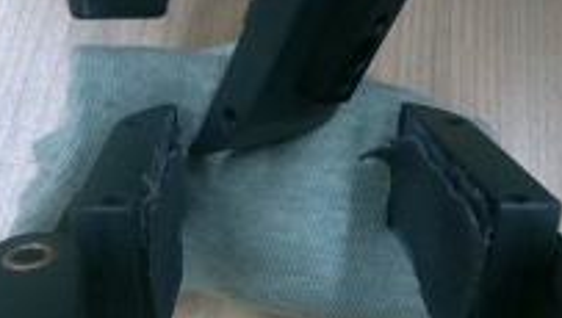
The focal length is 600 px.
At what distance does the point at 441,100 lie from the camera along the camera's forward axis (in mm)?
134

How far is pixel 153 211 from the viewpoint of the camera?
7.4 cm

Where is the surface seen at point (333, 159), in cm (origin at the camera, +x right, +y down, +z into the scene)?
(0.9, 0.0, 10.2)

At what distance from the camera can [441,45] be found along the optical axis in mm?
139

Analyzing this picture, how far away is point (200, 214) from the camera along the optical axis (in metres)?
0.099

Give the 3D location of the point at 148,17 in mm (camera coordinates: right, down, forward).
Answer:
(-28, -30, 127)

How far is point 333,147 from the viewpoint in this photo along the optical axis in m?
0.103

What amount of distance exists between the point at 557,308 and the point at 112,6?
0.094 m

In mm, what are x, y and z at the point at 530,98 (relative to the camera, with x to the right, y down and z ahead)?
(54, -13, 135)

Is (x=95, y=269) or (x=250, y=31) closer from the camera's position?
(x=95, y=269)

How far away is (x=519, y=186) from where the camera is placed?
72mm

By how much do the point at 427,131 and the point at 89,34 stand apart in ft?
0.285

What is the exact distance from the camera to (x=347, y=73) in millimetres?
100

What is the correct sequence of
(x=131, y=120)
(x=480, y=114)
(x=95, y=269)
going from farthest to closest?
(x=480, y=114), (x=131, y=120), (x=95, y=269)

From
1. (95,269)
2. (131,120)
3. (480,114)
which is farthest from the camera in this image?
(480,114)

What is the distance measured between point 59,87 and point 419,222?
8.9 cm

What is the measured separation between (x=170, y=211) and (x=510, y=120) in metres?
0.085

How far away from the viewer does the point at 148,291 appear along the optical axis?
7.1cm

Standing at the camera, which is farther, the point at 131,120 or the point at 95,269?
the point at 131,120

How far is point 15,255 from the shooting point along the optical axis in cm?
6.6

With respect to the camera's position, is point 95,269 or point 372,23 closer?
point 95,269

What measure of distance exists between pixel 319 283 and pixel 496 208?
1.51 inches

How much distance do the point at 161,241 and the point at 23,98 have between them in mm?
77
